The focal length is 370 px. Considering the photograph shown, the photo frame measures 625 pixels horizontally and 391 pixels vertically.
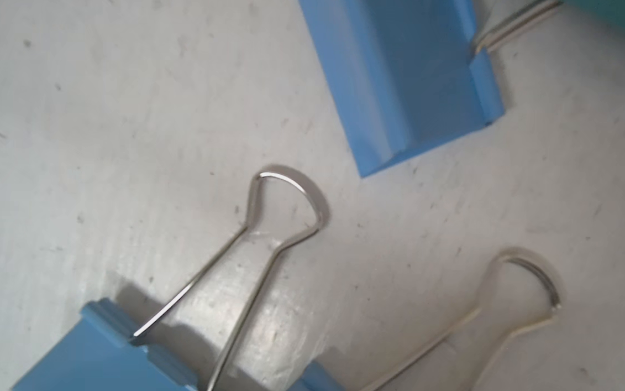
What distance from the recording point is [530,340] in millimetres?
84

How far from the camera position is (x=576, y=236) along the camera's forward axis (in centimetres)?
8.2

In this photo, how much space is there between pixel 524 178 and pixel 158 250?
0.295 feet

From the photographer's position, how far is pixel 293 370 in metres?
0.093

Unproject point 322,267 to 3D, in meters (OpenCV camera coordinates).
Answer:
(0.003, 0.017, 0.090)

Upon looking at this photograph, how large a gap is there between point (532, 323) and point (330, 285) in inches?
1.93

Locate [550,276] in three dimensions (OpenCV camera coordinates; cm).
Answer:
(5.6, 1.8, 8.3)

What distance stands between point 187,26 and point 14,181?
0.194 feet

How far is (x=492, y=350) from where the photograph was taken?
0.085m

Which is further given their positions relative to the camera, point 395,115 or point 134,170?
point 134,170

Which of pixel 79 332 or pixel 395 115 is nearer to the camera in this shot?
pixel 395 115

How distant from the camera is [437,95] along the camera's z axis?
75 millimetres

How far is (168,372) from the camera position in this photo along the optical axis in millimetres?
91

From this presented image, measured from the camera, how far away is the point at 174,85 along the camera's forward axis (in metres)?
0.094

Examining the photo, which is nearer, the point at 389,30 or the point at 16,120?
the point at 389,30

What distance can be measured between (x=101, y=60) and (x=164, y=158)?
0.026m

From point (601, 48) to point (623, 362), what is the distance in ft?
0.220

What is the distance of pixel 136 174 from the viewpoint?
0.096 meters

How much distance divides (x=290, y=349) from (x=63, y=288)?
63 millimetres

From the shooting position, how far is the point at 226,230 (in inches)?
3.67

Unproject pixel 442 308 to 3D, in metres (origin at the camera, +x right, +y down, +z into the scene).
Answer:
(0.032, 0.026, 0.087)
